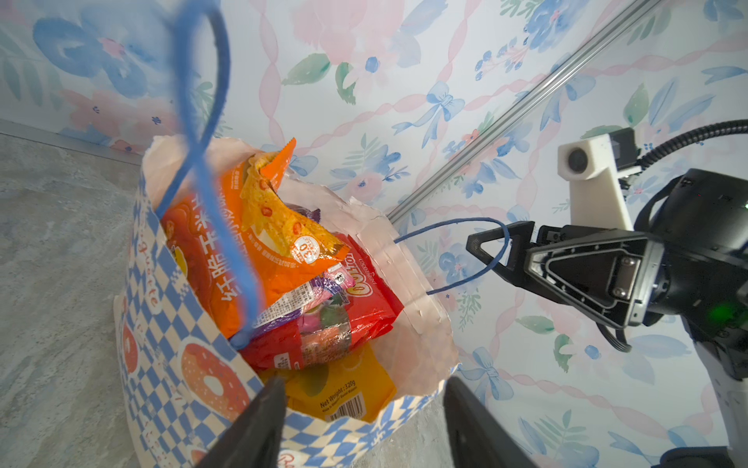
Input: Determine whether the red pack at (x=364, y=292) is within 8 cm of the end-effector fingertips.
Output: No.
